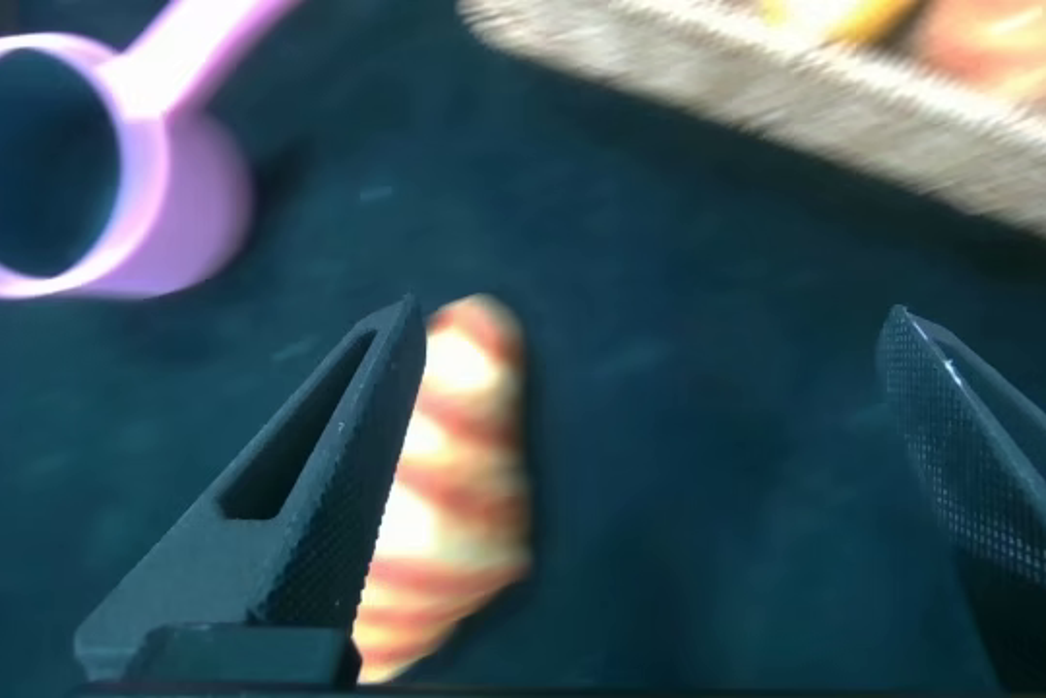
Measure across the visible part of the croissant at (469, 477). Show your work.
True size ≈ 13.1 cm
Endpoints: (425, 653), (510, 317)
Apparent size = √((510 − 425)² + (653 − 317)²) = 347 px
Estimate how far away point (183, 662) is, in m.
0.061
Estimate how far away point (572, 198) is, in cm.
25.0
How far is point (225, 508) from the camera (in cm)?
7.8
